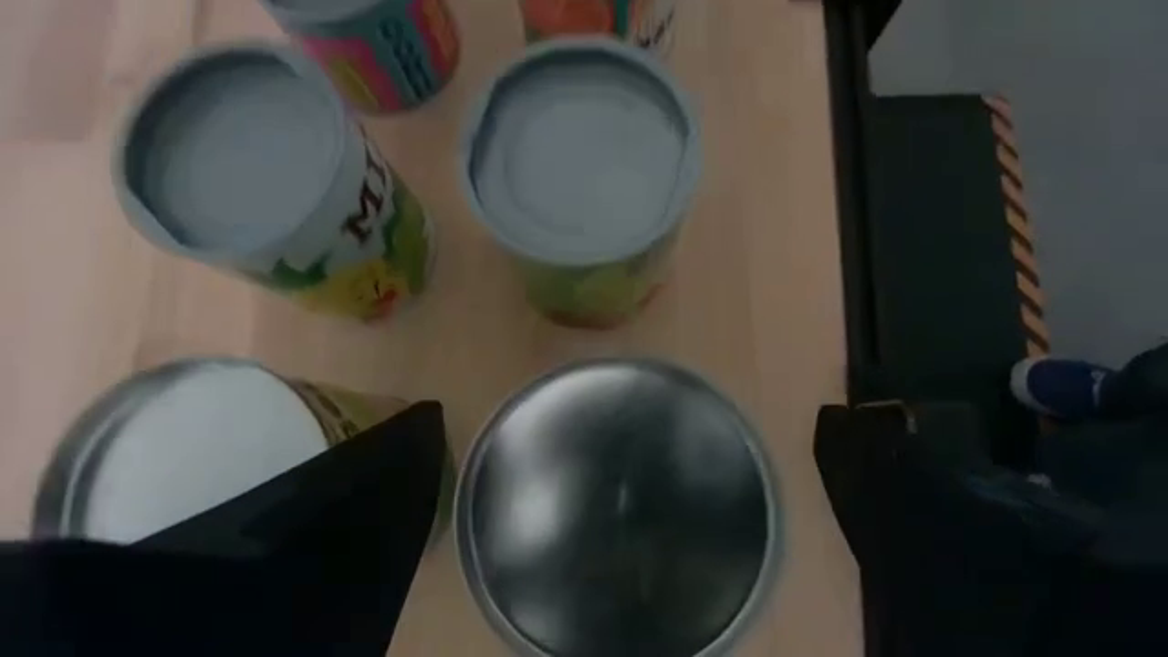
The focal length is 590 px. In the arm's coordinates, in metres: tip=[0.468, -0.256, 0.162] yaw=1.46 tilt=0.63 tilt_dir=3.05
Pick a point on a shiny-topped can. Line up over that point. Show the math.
Shiny-topped can: pixel (617, 517)
Where the gripper would land: (637, 445)
Gap right in the picture ≈ -0.004 m
Gap up in the picture ≈ -0.015 m
Picture right, in the arm's axes = (cos(yaw), sin(yaw)) = (cos(1.46), sin(1.46)) = (0.111, 0.994)
Picture up, in the arm's axes = (-sin(yaw), cos(yaw)) = (-0.994, 0.111)
Move = gap right * picture right + gap up * picture up = -0.004 * (0.111, 0.994) + (-0.015) * (-0.994, 0.111) = (0.014, -0.006) m
Target = tip + move = (0.468, -0.256) + (0.014, -0.006) = (0.482, -0.262) m
Length of the move = sqrt(0.014^2 + (-0.006)^2) = 0.015 m
Lined up to begin with (within 0.02 m)? 0.015 < 0.02, so yes
